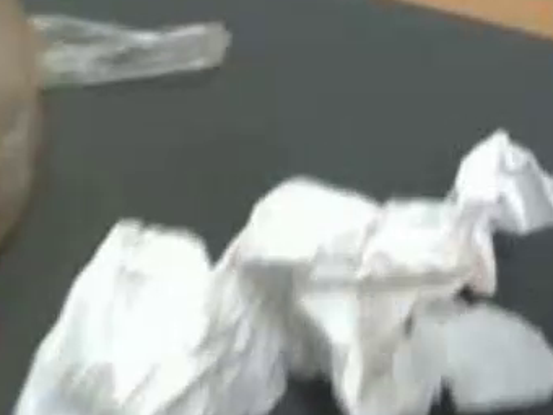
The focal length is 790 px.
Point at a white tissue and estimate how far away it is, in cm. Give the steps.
Position in the image: (339, 287)
Edges: (28, 377), (495, 273)
Span in the image = √((495 − 28)² + (377 − 273)²) = 478 px
Real span ≈ 11.8 cm
Depth = focal length × real span ÷ span in the image = 790 × 11.8 ÷ 478 = 19.5 cm
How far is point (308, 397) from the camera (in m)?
0.199
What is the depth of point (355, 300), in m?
0.183
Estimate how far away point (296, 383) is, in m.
0.201
